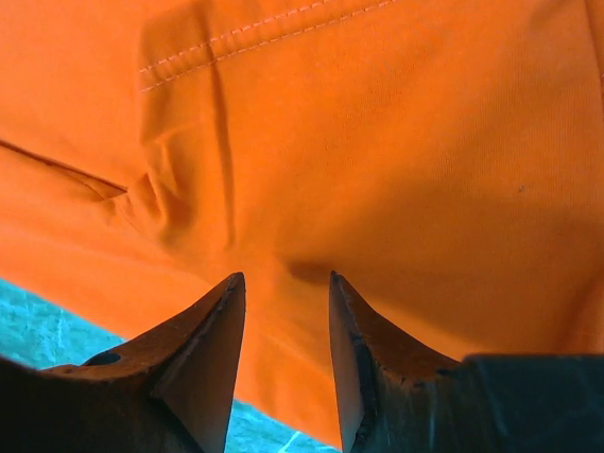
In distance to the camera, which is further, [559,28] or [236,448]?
[236,448]

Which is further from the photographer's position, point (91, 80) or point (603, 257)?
point (91, 80)

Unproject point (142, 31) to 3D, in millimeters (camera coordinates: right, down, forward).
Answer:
(-58, -72, 153)

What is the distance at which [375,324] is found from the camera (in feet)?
0.318

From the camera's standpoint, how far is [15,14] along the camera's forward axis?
0.177 m

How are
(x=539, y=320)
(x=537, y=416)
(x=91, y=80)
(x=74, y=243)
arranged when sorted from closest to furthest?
(x=537, y=416) → (x=539, y=320) → (x=91, y=80) → (x=74, y=243)

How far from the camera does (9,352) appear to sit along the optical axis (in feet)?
0.994

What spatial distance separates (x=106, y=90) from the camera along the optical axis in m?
0.174

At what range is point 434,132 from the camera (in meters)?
0.130

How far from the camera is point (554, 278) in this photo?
131mm

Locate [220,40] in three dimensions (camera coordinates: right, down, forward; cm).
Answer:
(-2.8, -6.4, 14.3)

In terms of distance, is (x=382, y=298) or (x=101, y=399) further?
(x=382, y=298)

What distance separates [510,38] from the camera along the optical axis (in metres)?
0.112

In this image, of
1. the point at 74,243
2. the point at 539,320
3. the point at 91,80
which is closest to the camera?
the point at 539,320

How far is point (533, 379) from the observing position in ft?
0.107

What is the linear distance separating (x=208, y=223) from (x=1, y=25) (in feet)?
0.421

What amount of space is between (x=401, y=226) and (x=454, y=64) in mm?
54

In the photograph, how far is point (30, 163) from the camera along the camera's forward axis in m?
0.209

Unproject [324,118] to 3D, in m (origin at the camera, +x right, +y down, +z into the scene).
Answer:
(0.008, -0.037, 0.142)

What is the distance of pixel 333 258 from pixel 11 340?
267 millimetres

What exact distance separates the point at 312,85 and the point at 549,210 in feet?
0.273

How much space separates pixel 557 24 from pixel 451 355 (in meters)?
0.113
